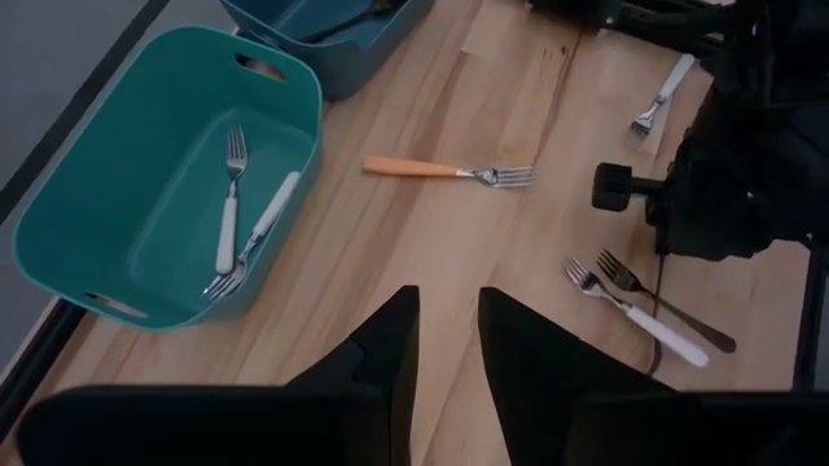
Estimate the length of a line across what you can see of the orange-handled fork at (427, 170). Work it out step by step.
Real size ~ 20.5 cm
Edge pixels: (363, 166), (534, 178)
Size in the image = sqrt((534 - 363)**2 + (178 - 166)**2) = 171 px
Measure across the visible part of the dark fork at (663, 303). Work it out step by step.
Real size ~ 17.0 cm
Edge pixels: (599, 259), (732, 352)
Size in the image = sqrt((732 - 599)**2 + (352 - 259)**2) = 162 px
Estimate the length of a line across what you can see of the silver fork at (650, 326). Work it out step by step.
Real size ~ 18.1 cm
Edge pixels: (563, 264), (705, 366)
Size in the image = sqrt((705 - 563)**2 + (366 - 264)**2) = 175 px
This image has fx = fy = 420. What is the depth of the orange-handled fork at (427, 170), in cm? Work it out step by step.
Depth = focal length * real size / size in the image = 420 * 20.5 / 171 = 50.4 cm
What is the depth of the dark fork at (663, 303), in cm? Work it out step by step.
Depth = focal length * real size / size in the image = 420 * 17.0 / 162 = 44.1 cm
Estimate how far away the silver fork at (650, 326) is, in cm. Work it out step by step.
Depth = focal length * real size / size in the image = 420 * 18.1 / 175 = 43.4 cm
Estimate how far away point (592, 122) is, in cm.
52.7
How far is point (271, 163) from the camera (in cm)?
49.5
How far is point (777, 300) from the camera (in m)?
0.469
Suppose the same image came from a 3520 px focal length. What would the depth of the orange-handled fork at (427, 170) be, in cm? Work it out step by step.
Depth = focal length * real size / size in the image = 3520 * 20.5 / 171 = 422.0 cm
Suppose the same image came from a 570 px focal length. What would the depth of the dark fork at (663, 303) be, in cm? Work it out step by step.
Depth = focal length * real size / size in the image = 570 * 17.0 / 162 = 59.8 cm
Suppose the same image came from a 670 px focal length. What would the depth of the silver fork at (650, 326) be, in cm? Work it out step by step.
Depth = focal length * real size / size in the image = 670 * 18.1 / 175 = 69.3 cm
